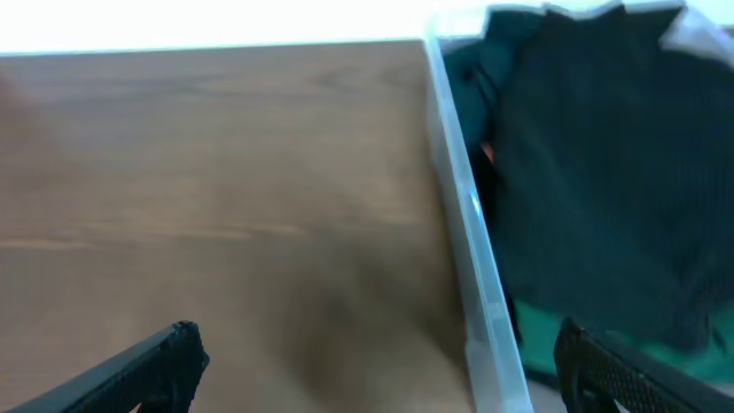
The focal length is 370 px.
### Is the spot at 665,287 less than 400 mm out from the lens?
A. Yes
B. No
A

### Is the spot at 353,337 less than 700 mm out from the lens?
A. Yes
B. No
A

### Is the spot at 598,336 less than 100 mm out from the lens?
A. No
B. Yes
B

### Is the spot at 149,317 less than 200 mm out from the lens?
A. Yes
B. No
B

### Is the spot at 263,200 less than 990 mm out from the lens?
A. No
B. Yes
B

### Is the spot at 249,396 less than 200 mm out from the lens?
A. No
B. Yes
A

